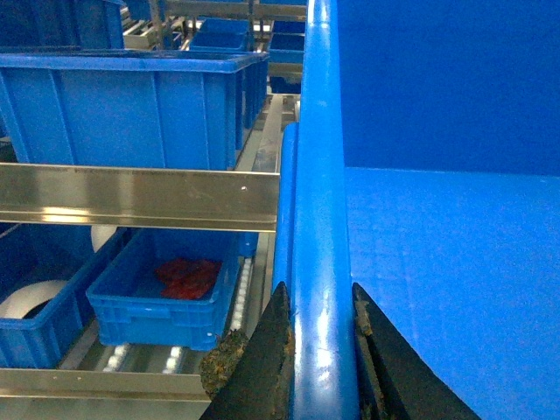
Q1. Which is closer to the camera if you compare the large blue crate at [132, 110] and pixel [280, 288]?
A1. Pixel [280, 288]

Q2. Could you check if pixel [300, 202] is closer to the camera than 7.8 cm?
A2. Nope

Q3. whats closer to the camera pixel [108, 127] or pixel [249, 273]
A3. Pixel [108, 127]

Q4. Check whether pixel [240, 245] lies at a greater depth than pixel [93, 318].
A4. Yep

